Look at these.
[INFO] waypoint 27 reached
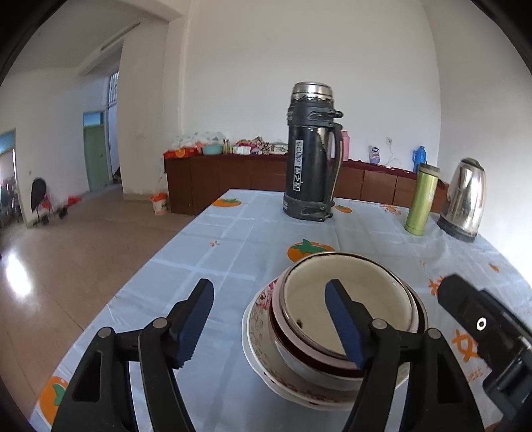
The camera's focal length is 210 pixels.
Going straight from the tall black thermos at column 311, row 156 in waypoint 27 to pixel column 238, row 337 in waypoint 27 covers 38 centimeters.
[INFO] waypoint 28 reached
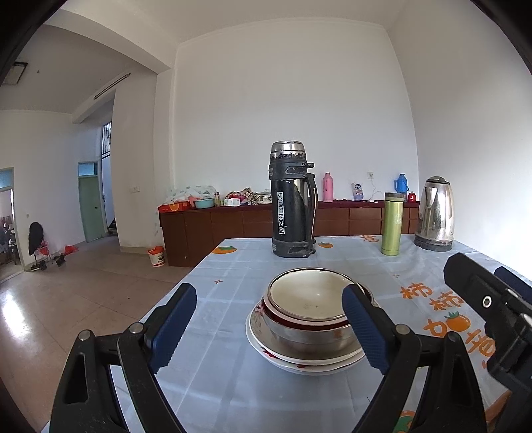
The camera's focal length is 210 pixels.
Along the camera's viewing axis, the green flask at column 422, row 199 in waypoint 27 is 40 centimeters out.
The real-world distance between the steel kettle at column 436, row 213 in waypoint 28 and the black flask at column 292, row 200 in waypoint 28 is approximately 50 centimeters.
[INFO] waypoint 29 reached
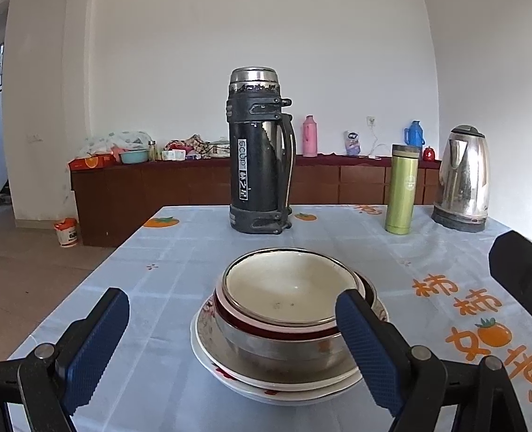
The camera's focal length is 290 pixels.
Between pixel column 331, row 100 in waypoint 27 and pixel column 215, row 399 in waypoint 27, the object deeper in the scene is pixel column 331, row 100 in waypoint 27.
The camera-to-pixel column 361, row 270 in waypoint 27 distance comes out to 17 centimeters.
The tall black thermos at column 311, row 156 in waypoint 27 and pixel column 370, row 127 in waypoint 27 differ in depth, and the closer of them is the tall black thermos at column 311, row 156 in waypoint 27.
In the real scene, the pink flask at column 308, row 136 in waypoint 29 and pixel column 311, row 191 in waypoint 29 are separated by 50 centimeters, point to point.
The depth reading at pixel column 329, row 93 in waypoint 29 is 243 centimeters.
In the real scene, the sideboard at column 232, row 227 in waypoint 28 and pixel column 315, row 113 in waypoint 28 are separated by 182 centimeters, point to point.
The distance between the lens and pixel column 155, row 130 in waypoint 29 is 255 centimeters.
